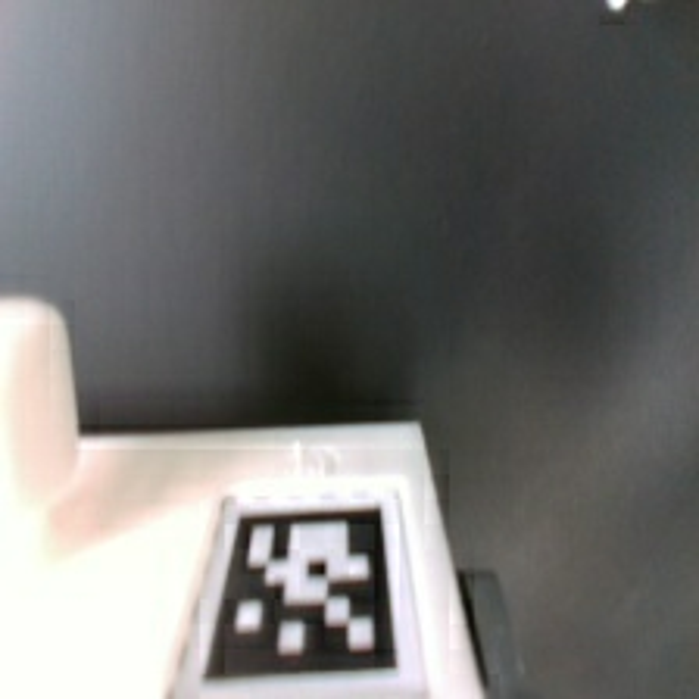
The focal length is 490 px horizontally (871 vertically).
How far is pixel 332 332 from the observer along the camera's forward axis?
99 millimetres

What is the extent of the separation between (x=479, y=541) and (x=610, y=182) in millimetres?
48

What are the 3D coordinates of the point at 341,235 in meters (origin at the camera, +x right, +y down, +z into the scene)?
(-0.003, -0.012, 0.096)

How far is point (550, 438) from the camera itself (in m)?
0.10

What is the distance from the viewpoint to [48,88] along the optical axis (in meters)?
0.09

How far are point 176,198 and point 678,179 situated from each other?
9.6cm

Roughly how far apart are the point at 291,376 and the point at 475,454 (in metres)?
0.04

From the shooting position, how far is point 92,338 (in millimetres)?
98

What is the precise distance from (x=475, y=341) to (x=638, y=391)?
0.03 metres

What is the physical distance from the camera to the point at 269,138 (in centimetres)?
9.3

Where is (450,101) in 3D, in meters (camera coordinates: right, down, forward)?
(0.018, -0.026, 0.092)

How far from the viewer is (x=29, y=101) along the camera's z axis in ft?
0.30

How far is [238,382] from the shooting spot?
3.94 inches

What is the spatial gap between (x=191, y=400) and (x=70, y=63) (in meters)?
0.04

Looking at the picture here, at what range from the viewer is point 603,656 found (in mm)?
111

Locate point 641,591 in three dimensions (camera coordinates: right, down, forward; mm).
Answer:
(63, 31, 109)

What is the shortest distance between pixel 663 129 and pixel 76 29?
109 millimetres

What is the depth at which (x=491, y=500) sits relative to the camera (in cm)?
10.5

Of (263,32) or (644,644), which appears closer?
(263,32)
